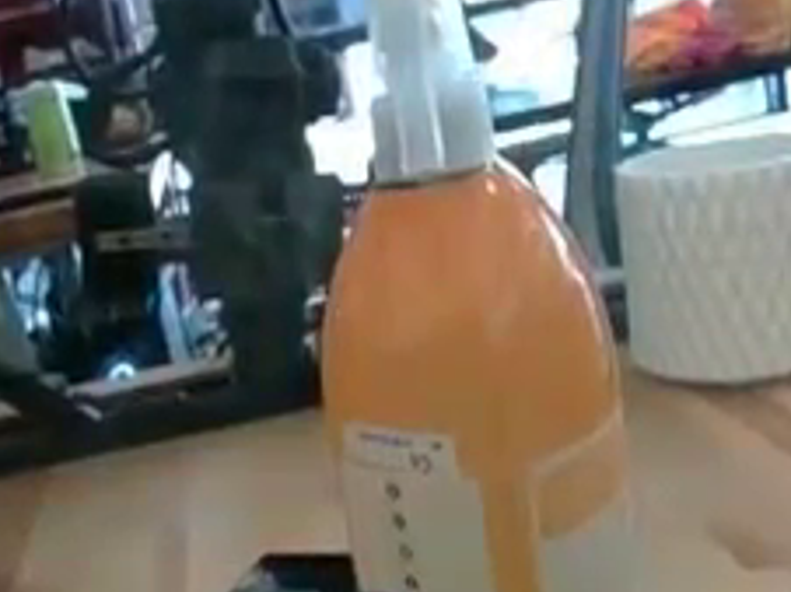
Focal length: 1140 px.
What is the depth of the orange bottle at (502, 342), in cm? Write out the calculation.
Physical span ≈ 7.9 cm
Edges: (322, 369), (606, 327)
Apparent span = √((606 - 322)² + (369 - 327)²) = 287 px
Depth = focal length · physical span / apparent span = 1140 · 7.9 / 287 = 31.4 cm
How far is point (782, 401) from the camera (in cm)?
61.0
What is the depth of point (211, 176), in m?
0.564
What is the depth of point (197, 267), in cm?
57.4
